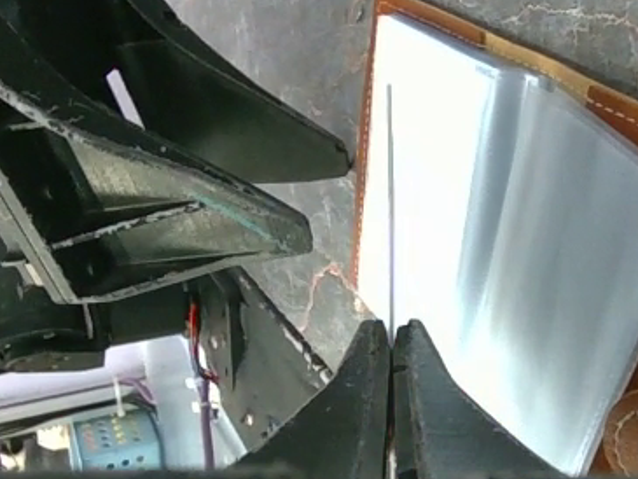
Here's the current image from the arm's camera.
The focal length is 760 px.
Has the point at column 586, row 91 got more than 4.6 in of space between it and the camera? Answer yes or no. yes
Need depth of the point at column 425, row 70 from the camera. 7.9 in
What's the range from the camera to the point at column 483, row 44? 7.5 in
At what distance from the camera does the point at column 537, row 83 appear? 6.4 in
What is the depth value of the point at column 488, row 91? 6.8 in
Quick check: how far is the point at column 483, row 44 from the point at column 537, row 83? 1.3 in
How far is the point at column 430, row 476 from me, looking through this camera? 2.9 in
